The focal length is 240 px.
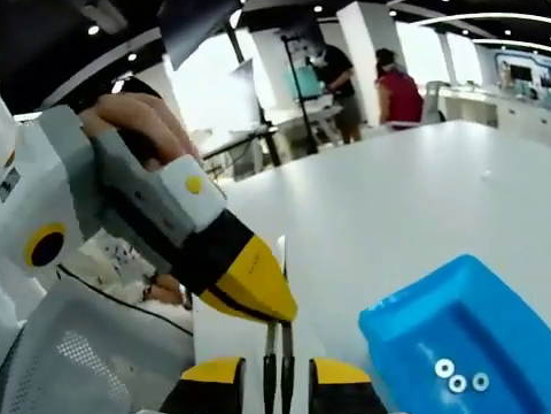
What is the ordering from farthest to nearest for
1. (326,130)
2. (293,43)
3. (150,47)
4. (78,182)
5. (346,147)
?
(150,47) > (326,130) > (293,43) > (346,147) > (78,182)

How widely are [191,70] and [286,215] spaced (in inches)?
166.59

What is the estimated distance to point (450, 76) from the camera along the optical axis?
3300mm

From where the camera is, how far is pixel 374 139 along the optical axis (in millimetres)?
741

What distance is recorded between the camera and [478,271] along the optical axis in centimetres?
14.5

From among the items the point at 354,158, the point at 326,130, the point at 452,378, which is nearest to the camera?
the point at 452,378

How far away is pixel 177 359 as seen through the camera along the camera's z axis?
0.657 feet

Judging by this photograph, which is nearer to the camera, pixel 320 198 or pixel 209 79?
pixel 320 198

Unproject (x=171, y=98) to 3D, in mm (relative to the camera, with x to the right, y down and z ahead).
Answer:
(-1809, -1980, 3722)

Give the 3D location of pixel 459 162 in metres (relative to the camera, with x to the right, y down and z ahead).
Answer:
(0.428, -0.120, 0.442)

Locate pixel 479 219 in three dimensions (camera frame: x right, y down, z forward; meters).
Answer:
(0.297, 0.005, 0.262)

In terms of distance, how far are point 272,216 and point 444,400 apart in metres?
0.39

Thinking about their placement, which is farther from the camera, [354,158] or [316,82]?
[316,82]

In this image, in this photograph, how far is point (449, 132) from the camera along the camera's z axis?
0.67 metres

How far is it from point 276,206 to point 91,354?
1.317 feet

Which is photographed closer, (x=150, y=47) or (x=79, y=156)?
(x=79, y=156)

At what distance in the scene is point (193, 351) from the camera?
225 millimetres

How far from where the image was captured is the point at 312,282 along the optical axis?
0.874 feet

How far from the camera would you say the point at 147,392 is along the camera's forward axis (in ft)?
0.49

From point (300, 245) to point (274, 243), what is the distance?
0.04 m

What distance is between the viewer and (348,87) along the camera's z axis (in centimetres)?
220.2

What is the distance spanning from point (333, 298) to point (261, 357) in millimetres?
96

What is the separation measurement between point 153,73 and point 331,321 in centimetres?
468.8
